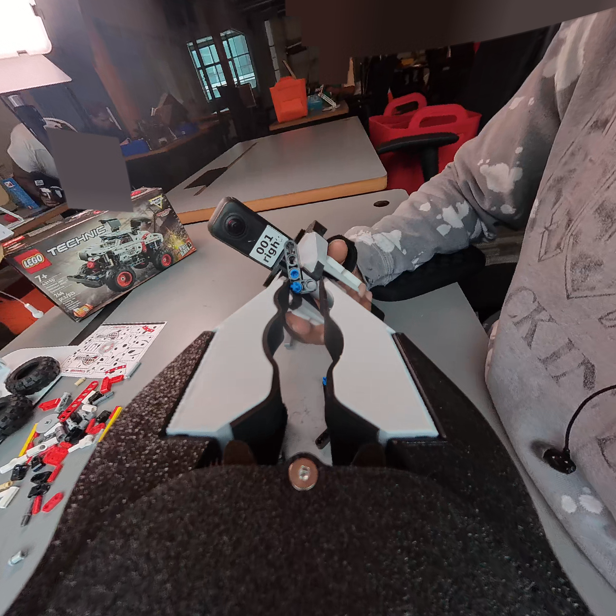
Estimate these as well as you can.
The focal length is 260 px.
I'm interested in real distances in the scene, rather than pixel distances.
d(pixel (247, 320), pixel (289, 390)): 7.8 in.
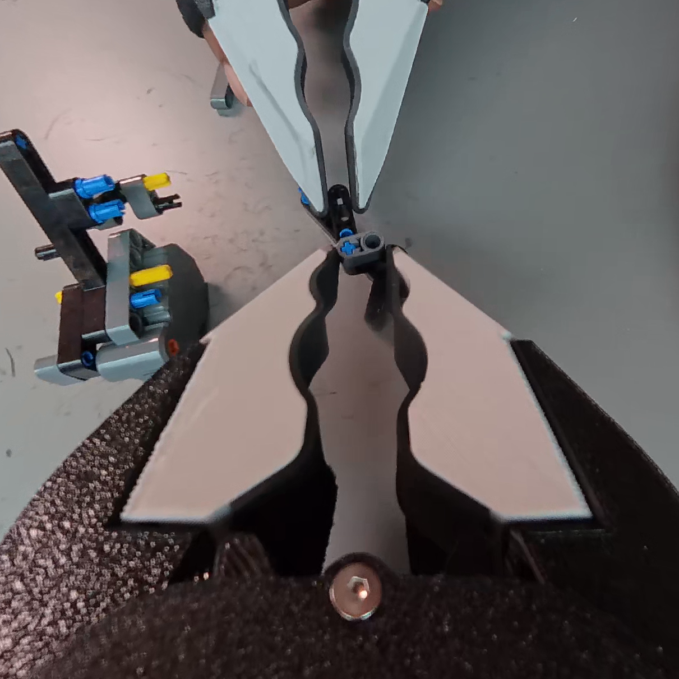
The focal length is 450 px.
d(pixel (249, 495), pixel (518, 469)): 1.6 in.
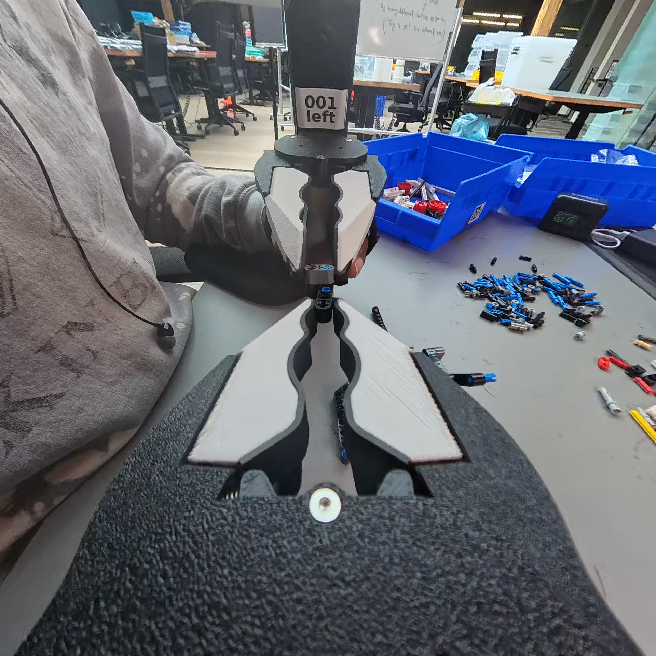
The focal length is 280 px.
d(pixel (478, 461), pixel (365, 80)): 121.9 in.
